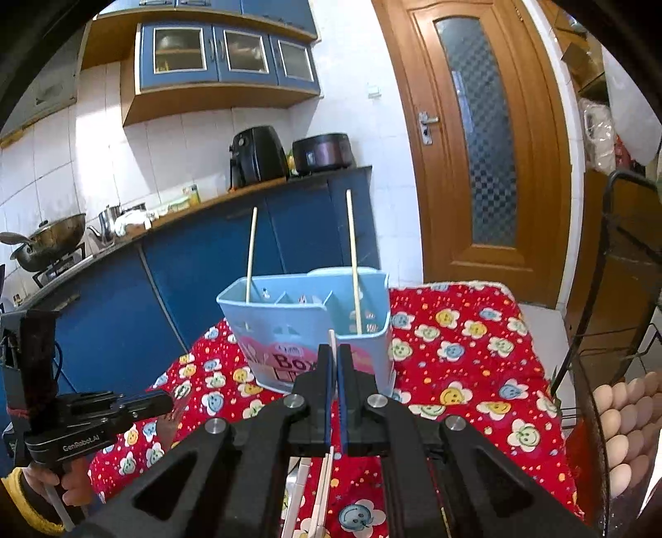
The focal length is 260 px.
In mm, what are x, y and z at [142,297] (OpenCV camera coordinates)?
(-514, 28, 545)

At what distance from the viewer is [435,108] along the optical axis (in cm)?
97.4

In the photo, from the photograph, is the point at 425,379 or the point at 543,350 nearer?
the point at 425,379

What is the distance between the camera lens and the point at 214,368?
38.1 cm

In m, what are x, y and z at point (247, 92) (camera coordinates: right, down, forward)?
(-0.426, -0.982, 0.946)

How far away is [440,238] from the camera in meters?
1.322

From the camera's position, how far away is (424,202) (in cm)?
127.6

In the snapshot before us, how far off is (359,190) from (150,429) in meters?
1.388

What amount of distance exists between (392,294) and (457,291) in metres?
0.122

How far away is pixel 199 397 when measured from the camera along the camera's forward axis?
11.91 inches

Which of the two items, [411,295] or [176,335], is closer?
[411,295]

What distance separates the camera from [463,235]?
1236mm

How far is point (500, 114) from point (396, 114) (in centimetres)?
56.4

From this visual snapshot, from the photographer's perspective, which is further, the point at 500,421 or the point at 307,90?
the point at 307,90

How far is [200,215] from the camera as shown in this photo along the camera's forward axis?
0.653m

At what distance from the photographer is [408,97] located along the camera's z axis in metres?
1.009

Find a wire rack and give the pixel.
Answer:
(596,289)

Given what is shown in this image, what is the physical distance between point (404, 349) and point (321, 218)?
0.881 meters
